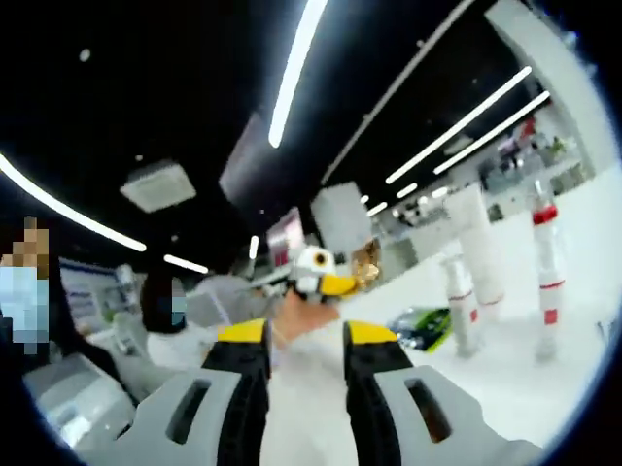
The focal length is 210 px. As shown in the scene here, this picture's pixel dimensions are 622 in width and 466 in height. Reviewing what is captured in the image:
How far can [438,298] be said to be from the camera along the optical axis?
33.5 cm

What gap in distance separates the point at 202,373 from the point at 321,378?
9.47 inches

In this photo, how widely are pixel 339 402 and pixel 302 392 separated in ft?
0.20

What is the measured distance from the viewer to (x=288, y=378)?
25.9cm

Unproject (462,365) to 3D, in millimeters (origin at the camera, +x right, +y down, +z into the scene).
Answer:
(159, 138, 134)

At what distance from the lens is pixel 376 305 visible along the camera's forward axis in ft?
1.56

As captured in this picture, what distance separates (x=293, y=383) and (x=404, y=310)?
25.9 centimetres

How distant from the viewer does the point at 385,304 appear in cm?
45.4

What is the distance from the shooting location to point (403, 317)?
334 millimetres

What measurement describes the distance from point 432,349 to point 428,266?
0.49 meters

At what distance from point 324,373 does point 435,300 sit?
25.1 centimetres

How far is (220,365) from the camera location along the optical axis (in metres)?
0.06

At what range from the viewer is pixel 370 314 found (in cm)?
43.4

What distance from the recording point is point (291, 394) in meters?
0.21

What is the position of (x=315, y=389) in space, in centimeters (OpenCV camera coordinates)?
(0.9, 20.3, 20.9)

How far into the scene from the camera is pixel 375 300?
0.52m

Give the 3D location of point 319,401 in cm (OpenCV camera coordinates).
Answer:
(1.3, 19.8, 18.1)
